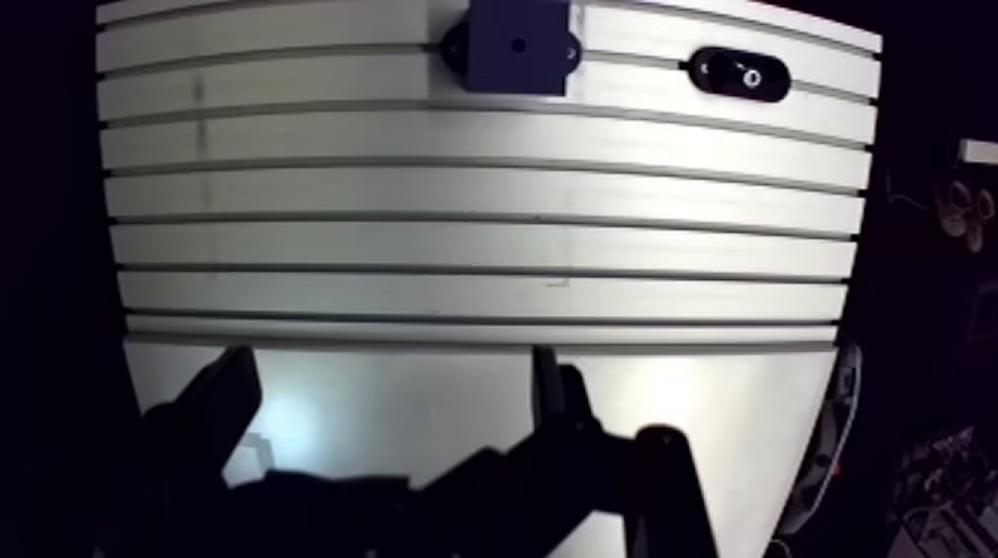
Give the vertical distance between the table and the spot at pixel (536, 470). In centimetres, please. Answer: 41.4 cm
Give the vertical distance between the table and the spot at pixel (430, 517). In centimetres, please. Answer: 42.9 cm
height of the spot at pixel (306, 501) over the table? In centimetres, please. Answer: 42.2 cm
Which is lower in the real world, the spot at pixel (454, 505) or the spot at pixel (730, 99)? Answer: the spot at pixel (730, 99)
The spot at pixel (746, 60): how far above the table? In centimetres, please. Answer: 2.0 cm
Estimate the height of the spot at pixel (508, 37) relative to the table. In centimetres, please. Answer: 7.3 cm
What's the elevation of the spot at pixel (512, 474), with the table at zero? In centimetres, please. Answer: 41.6 cm
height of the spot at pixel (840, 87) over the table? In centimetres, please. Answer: 0.0 cm
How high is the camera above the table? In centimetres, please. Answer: 50.1 cm
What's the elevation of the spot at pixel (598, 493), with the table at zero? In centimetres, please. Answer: 40.3 cm
